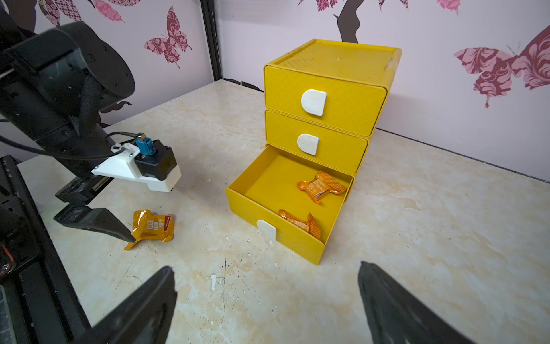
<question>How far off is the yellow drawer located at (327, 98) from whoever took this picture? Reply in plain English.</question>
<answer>Looking through the camera, the yellow drawer located at (327, 98) is about 293 mm away.</answer>
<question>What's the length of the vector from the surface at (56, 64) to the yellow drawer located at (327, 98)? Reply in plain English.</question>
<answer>The Euclidean distance from the surface at (56, 64) to the yellow drawer located at (327, 98) measures 310 mm.</answer>
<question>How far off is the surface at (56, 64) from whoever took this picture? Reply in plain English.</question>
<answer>From the lens, the surface at (56, 64) is about 180 mm away.</answer>
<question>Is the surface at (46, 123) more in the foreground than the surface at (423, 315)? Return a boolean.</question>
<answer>false</answer>
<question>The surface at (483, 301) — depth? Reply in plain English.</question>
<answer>From the viewpoint of this photo, the surface at (483, 301) is 274 mm away.</answer>
